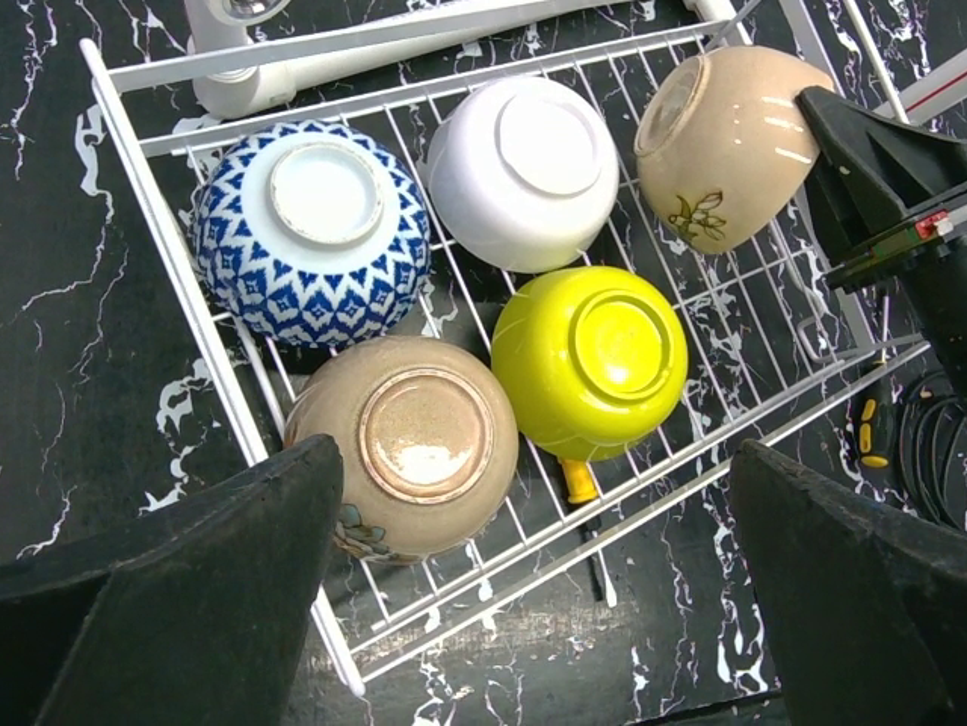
- State whether the tan bowl at 727,150 appears left or right of the gripper.
A: left B: right
- B
- left or right for the yellow-green bowl at 590,336
A: right B: left
- A
- What forward distance along the approach axis separates the fingertips from the tan bowl at 727,150?
A: 10.4 centimetres B: 39.9 centimetres C: 20.3 centimetres
- C
